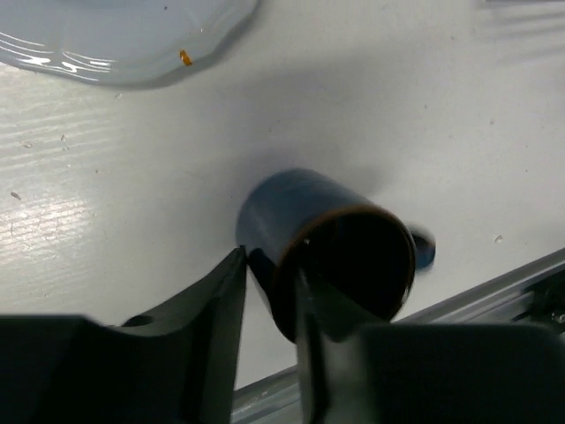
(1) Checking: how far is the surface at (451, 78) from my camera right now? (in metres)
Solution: 0.214
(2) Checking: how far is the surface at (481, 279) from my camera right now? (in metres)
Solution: 0.290
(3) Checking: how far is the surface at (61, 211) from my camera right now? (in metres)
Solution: 0.163
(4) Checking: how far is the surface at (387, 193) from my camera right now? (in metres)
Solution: 0.226
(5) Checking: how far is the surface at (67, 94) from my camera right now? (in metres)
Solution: 0.148
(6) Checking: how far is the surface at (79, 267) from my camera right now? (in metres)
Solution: 0.174
